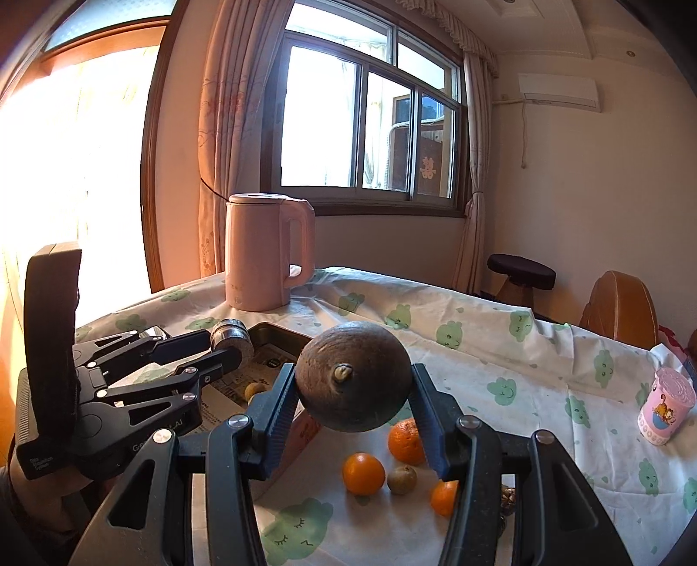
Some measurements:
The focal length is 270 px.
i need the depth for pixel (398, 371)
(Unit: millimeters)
95

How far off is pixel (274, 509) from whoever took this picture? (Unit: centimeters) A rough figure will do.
16

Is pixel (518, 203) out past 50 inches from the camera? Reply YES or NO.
YES

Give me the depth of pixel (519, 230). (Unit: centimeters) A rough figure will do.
206

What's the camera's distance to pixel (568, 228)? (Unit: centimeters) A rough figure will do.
167

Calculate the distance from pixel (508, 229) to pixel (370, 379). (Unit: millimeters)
2613

